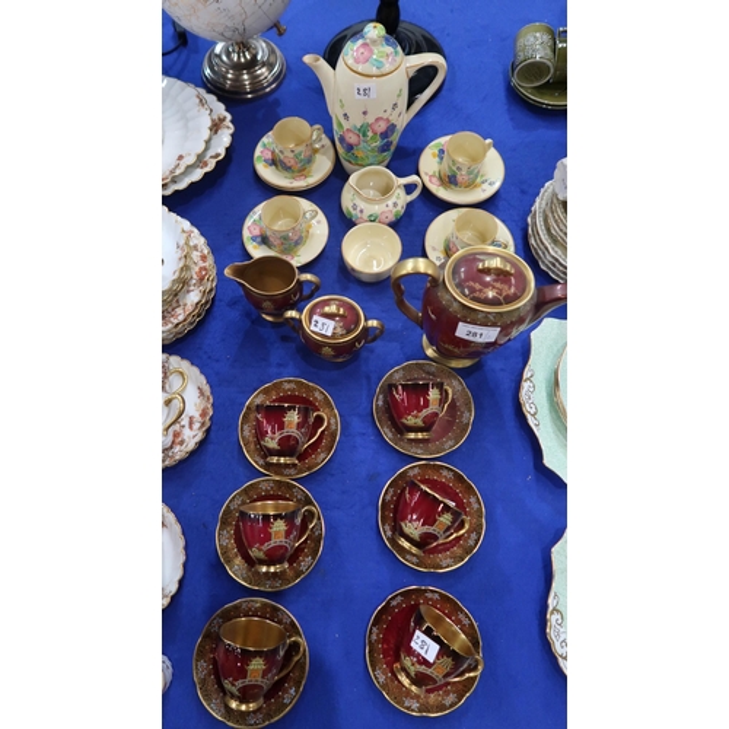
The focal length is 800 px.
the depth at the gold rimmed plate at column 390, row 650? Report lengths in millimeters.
929 millimeters.
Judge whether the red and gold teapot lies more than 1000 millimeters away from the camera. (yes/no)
No.
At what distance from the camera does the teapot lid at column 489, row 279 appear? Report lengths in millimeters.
853 millimeters.
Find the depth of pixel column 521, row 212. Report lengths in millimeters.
1182 millimeters.
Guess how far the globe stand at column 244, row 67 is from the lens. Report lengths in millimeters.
1274 millimeters.
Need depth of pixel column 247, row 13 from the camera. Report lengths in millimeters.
1094 millimeters.
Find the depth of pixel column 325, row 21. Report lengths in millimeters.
1352 millimeters.
